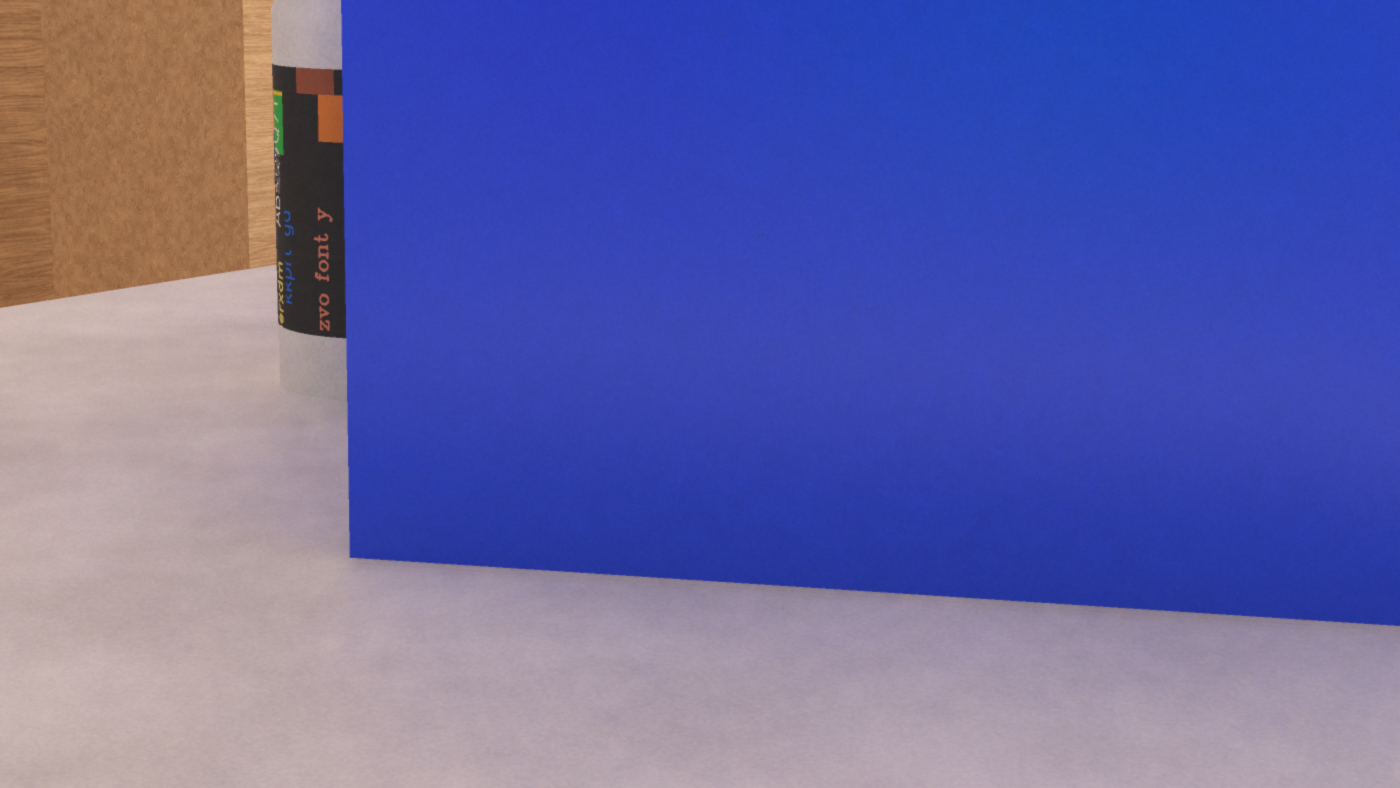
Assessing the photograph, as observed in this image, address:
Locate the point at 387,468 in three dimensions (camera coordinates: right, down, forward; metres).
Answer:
(-0.054, 0.013, 0.334)

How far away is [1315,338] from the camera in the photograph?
1.010 feet

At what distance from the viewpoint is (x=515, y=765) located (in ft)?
0.831

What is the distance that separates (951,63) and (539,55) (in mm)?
66

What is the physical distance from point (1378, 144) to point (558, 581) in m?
0.149

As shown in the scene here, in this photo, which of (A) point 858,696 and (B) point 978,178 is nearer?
(A) point 858,696

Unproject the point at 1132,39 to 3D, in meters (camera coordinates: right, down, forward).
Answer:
(0.067, -0.055, 0.302)

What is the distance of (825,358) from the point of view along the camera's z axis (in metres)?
0.319

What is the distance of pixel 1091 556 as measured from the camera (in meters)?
0.320

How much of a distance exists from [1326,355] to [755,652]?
10.2 cm

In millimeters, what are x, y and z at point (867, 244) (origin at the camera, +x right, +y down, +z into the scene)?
(27, -24, 314)

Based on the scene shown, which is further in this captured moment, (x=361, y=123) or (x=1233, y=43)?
(x=361, y=123)

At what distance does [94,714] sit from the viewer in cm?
26.7

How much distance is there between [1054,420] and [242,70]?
223.8cm

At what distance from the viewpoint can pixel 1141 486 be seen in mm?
317

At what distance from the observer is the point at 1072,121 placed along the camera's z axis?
306 millimetres

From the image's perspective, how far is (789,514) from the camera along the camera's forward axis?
0.326m

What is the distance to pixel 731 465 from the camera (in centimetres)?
32.5

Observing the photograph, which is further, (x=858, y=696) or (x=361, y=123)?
(x=361, y=123)

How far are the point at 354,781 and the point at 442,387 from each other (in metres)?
0.096
